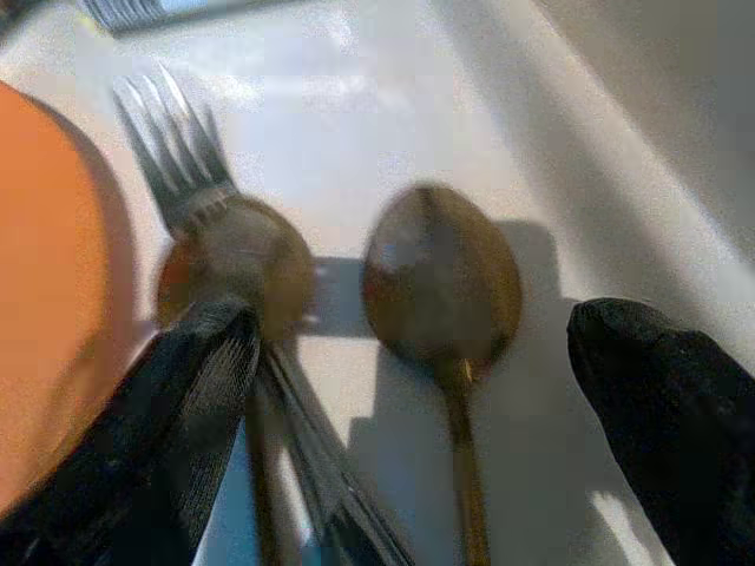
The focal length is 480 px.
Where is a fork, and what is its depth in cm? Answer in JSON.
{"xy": [190, 182], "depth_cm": 14.7}
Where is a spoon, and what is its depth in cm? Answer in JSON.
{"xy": [441, 291], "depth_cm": 11.9}
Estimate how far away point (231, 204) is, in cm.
14.2
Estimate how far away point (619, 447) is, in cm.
8.3
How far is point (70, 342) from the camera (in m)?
0.111
